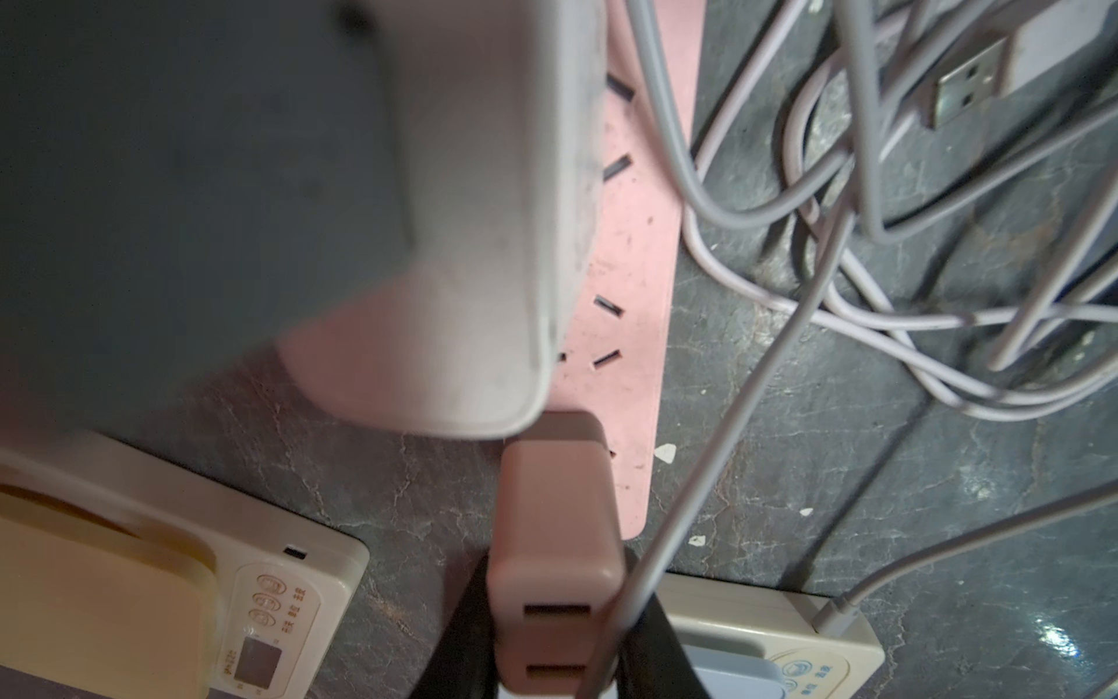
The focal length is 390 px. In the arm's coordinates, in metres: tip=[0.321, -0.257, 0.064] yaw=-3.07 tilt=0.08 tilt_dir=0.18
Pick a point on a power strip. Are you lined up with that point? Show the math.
Power strip: at (629, 303)
Going straight down, the gripper lands at: (555, 569)
Offset right in the picture ~ 0.016 m
Offset up in the picture ~ 0.054 m
Picture right, in the arm's axes = (cos(yaw), sin(yaw)) = (cos(-3.07), sin(-3.07)) = (-0.997, -0.072)
Picture up, in the arm's axes = (-sin(yaw), cos(yaw)) = (0.072, -0.997)
Move = offset right * picture right + offset up * picture up = 0.016 * (-0.997, -0.072) + 0.054 * (0.072, -0.997) = (-0.012, -0.055) m
Target = tip + move = (0.321, -0.257) + (-0.012, -0.055) = (0.309, -0.312) m
Length of the move = sqrt((-0.012)**2 + (-0.055)**2) = 0.056 m
Lined up (within 0.02 m)? 0.056 >= 0.02, so no
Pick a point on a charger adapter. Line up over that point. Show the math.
Charger adapter: at (552, 503)
Going straight down, the gripper lands at: (555, 569)
Offset right in the picture ~ 0.000 m
Offset up in the picture ~ 0.025 m
Picture right, in the arm's axes = (cos(yaw), sin(yaw)) = (cos(-3.07), sin(-3.07)) = (-0.997, -0.072)
Picture up, in the arm's axes = (-sin(yaw), cos(yaw)) = (0.072, -0.997)
Move = offset right * picture right + offset up * picture up = 0.000 * (-0.997, -0.072) + 0.025 * (0.072, -0.997) = (0.002, -0.025) m
Target = tip + move = (0.321, -0.257) + (0.002, -0.025) = (0.323, -0.282) m
Length of the move = sqrt(0.002**2 + (-0.025)**2) = 0.025 m
Lined up before the move (within 0.02 m)? 0.025 >= 0.02, so no
